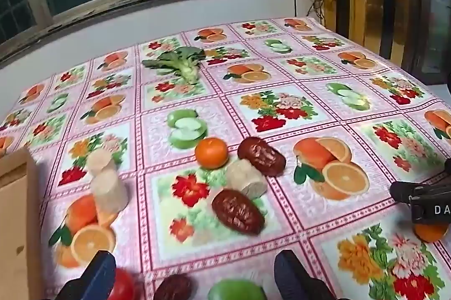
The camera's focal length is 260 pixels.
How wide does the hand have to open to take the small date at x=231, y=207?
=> About 28 millimeters
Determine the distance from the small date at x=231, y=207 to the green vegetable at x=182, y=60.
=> About 355 millimeters
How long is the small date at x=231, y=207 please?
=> About 45 millimeters
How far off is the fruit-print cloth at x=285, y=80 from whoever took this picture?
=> About 366 millimeters
